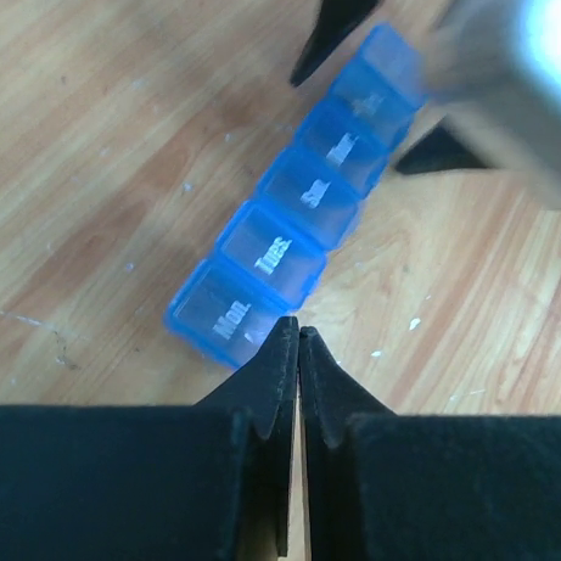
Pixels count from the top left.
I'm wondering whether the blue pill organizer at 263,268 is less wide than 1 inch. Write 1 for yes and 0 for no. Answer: 0
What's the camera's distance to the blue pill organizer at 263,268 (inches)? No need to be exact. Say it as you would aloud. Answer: seven inches
